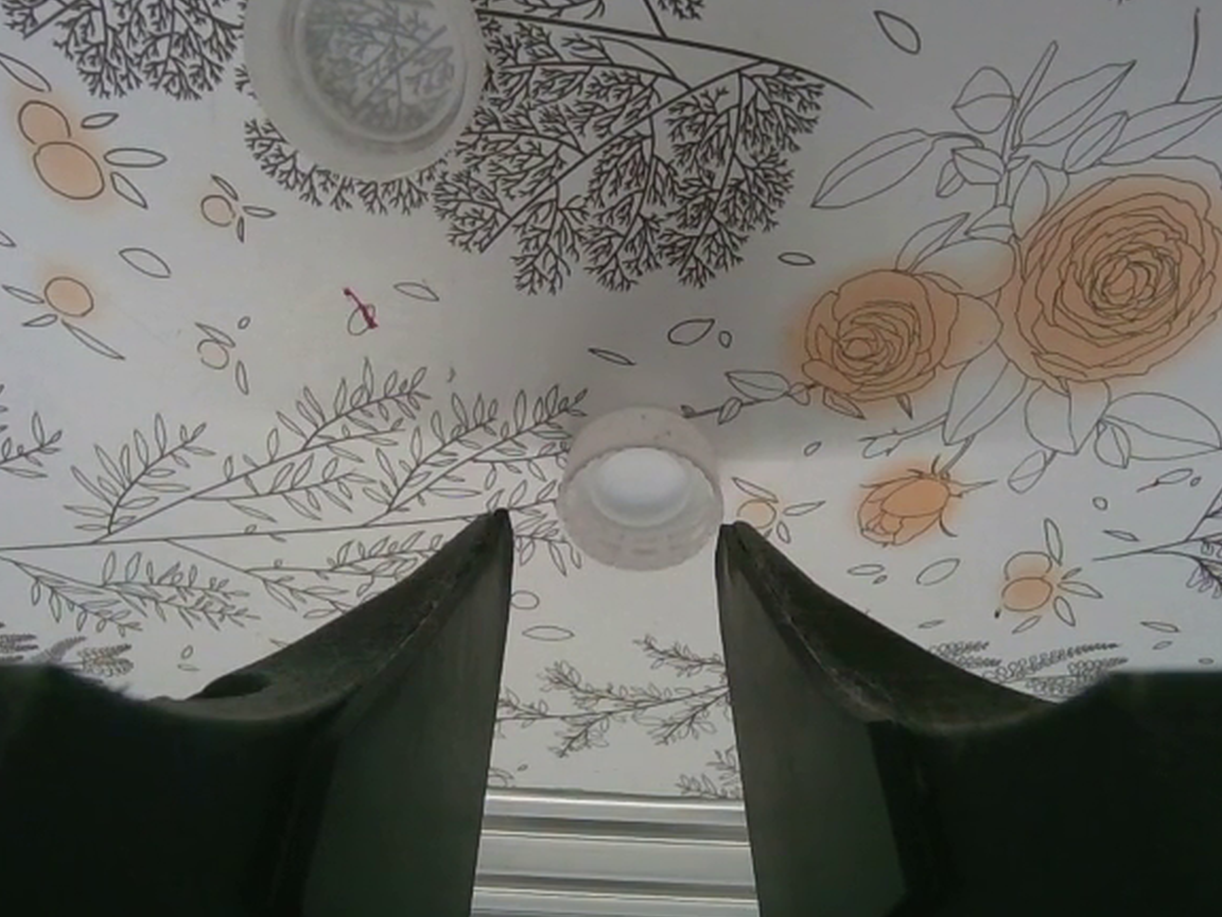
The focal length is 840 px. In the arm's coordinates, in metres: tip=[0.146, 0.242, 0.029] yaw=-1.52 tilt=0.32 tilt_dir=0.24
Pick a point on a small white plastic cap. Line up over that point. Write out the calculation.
Small white plastic cap: pixel (639, 489)
Spot straight below the gripper: (614, 513)
Offset right in the picture ~ 0.004 m
Offset up in the picture ~ 0.005 m
Picture right, in the arm's axes = (cos(yaw), sin(yaw)) = (cos(-1.52), sin(-1.52)) = (0.051, -0.999)
Picture up, in the arm's axes = (-sin(yaw), cos(yaw)) = (0.999, 0.051)
Move = offset right * picture right + offset up * picture up = 0.004 * (0.051, -0.999) + 0.005 * (0.999, 0.051) = (0.005, -0.004) m
Target = tip + move = (0.146, 0.242) + (0.005, -0.004) = (0.151, 0.238) m
Length of the move = sqrt(0.005**2 + (-0.004)**2) = 0.006 m
Already lined up (within 0.02 m)? 0.006 < 0.02, so yes
